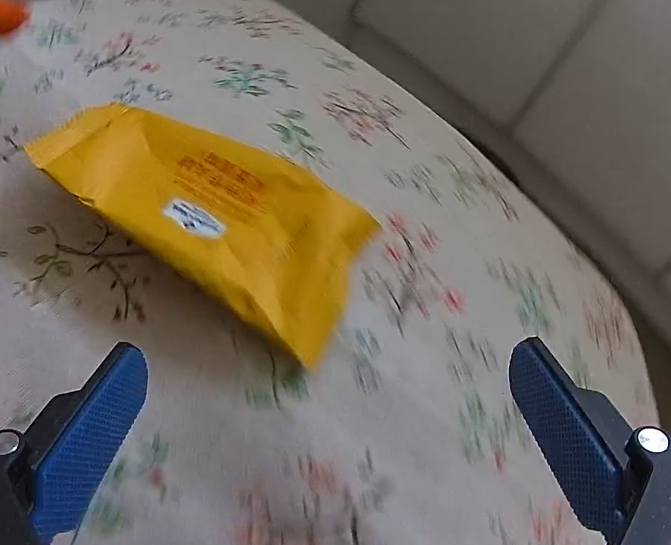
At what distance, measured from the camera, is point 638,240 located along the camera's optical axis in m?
0.680

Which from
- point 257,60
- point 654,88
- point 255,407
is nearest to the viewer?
point 255,407

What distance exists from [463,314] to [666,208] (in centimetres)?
67.3

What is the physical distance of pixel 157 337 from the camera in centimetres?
14.0

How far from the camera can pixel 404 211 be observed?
0.211 meters

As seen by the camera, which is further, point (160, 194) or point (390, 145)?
point (390, 145)

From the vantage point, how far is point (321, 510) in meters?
0.126

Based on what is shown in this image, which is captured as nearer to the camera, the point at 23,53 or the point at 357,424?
the point at 357,424

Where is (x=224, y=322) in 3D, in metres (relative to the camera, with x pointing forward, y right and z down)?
(0.149, -0.037, 0.017)

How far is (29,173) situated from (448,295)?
184 millimetres

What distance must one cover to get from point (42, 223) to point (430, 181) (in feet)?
0.603

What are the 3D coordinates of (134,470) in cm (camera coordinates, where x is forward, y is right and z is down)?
(11.6, -5.8, 6.0)

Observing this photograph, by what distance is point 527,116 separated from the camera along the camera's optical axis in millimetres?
711

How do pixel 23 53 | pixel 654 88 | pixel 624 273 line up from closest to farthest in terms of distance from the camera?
pixel 23 53, pixel 654 88, pixel 624 273

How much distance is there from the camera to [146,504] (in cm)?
11.2

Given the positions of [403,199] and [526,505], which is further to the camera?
[403,199]

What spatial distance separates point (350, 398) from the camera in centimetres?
15.1

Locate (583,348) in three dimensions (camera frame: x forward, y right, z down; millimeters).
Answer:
(219, 134, 45)

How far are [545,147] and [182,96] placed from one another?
698 millimetres

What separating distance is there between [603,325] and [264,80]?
0.792ft

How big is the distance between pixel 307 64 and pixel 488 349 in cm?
18.7

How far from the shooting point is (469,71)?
73.4 centimetres

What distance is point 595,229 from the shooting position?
2.399ft
